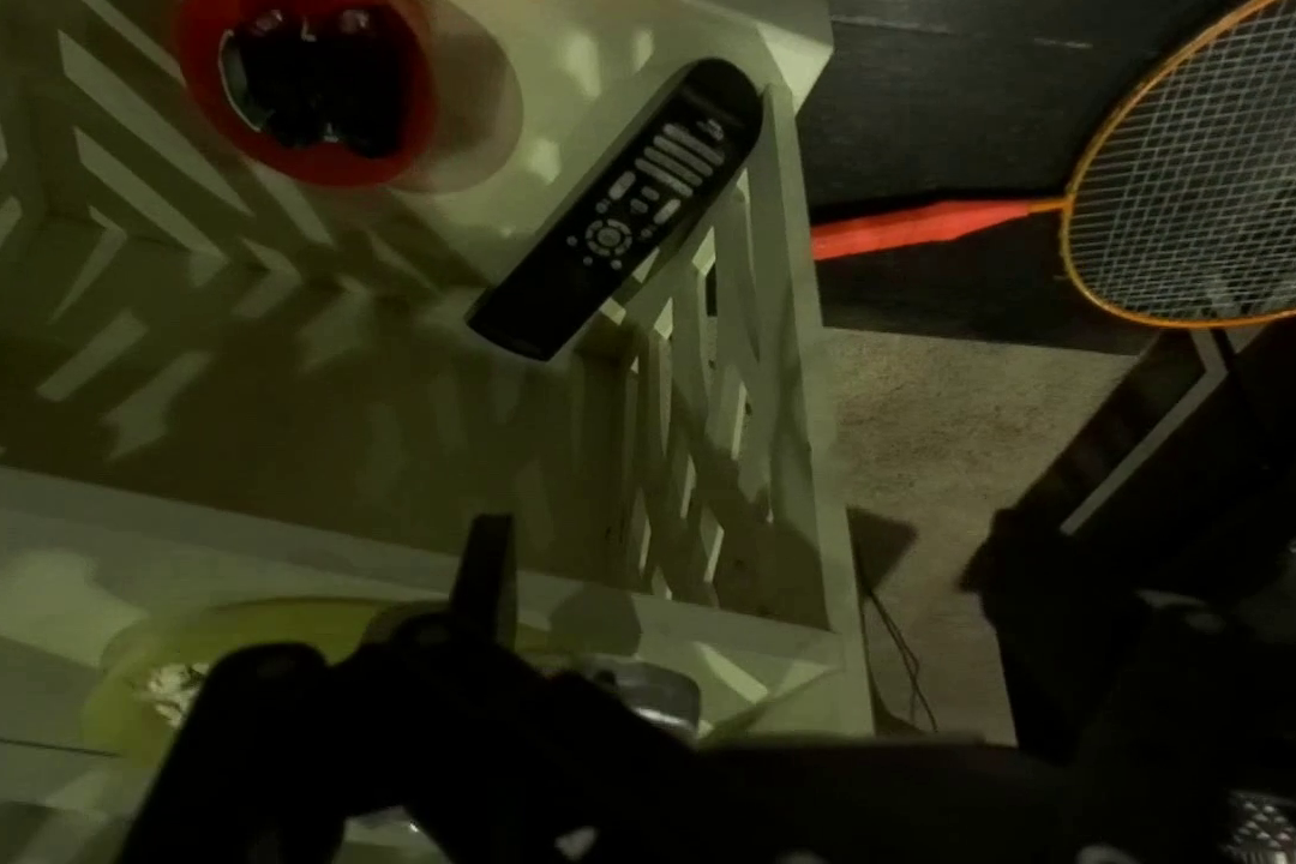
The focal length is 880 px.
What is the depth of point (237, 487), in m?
0.487
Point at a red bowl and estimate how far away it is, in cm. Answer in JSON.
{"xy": [295, 157], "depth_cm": 44.4}
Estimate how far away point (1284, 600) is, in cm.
104.9
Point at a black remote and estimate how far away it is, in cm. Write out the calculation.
Location: (618, 216)
Edges: (590, 185), (659, 247)
Apparent size = sqrt((659 - 590)^2 + (247 - 185)^2) = 93 px
Physical size: about 5.3 cm
Distance = focal length * physical size / apparent size = 880 * 5.3 / 93 = 50.2 cm
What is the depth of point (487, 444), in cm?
56.0
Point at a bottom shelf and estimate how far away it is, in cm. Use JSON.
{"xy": [585, 120], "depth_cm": 47.0}
